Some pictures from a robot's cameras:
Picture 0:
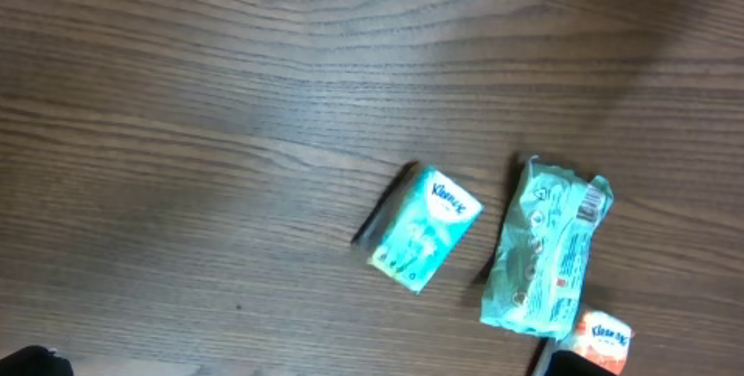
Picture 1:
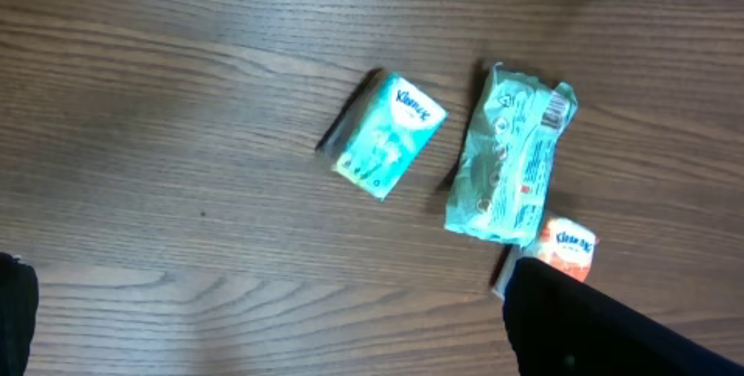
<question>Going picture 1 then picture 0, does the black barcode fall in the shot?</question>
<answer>Yes.</answer>
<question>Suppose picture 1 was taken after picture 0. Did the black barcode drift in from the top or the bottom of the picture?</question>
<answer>The bottom.</answer>
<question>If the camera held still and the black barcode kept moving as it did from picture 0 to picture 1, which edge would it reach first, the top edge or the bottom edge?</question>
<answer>The top edge.</answer>
